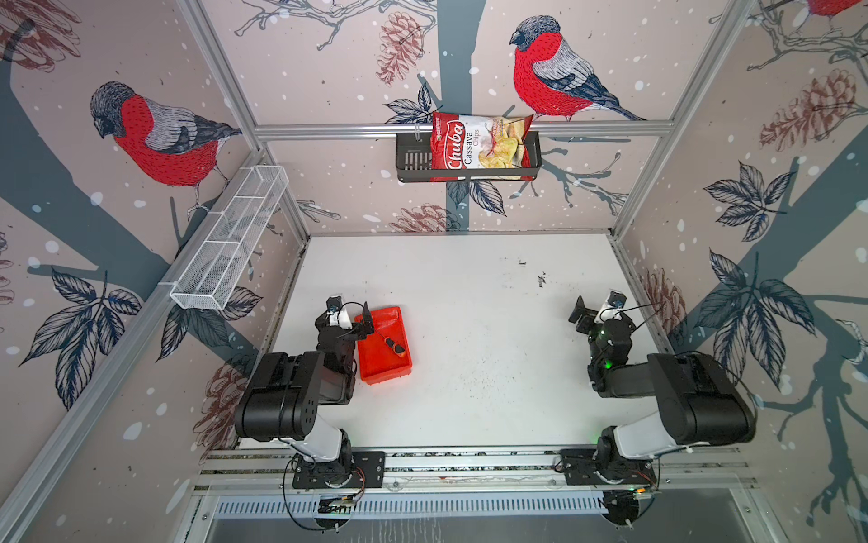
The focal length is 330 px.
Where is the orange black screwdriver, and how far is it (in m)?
(398, 350), 0.905 m
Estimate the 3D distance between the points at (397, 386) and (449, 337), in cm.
19.9
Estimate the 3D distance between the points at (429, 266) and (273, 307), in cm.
53.7
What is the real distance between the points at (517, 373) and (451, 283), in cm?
35.5
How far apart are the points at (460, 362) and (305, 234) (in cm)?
76.5
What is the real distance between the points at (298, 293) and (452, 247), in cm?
57.2
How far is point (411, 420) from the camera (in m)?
0.846
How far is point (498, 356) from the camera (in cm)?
92.9
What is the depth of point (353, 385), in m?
0.737
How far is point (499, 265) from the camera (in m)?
1.140
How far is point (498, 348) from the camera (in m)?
0.943
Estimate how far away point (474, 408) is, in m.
0.838
